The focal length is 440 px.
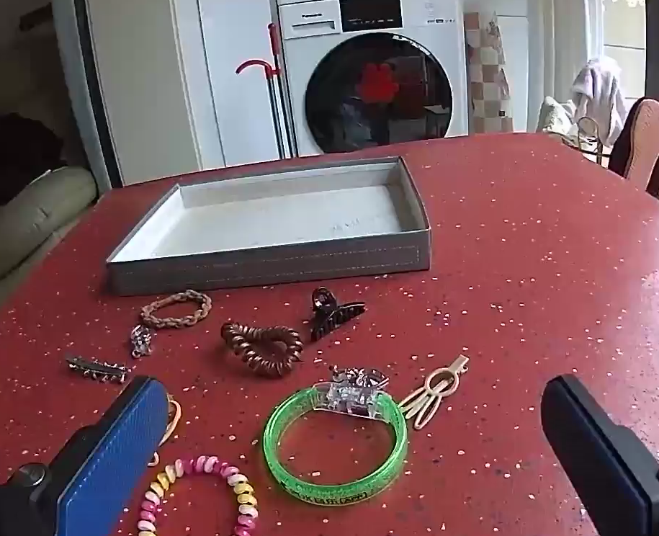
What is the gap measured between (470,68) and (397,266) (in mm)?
1320

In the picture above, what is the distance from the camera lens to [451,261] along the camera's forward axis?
369 mm

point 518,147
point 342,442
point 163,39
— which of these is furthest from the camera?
point 163,39

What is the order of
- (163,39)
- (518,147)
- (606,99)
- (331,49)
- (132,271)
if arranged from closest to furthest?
(132,271) → (518,147) → (606,99) → (163,39) → (331,49)

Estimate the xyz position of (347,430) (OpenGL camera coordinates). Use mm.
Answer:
(9, -89, -232)

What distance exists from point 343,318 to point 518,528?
187 mm

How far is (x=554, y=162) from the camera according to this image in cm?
55.2

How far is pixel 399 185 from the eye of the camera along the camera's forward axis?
1.734ft

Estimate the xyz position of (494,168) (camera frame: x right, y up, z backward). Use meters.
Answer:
(0.219, 0.131, -0.552)

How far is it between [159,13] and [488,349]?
116.1 centimetres

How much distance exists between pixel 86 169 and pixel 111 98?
0.267 m

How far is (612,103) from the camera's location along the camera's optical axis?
0.852 metres

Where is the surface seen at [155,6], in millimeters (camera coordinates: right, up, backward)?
(-474, 691, -969)

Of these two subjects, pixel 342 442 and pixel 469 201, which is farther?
pixel 469 201

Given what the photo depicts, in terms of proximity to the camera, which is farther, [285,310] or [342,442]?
[285,310]

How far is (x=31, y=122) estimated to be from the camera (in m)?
1.250

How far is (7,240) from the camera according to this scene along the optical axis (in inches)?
35.71

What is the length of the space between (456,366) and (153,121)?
115.3 cm

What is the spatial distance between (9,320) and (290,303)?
0.315 meters

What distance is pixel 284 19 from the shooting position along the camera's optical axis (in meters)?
1.248

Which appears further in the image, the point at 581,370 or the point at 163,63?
the point at 163,63

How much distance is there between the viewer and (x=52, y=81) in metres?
1.314

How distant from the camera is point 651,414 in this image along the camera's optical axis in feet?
0.637
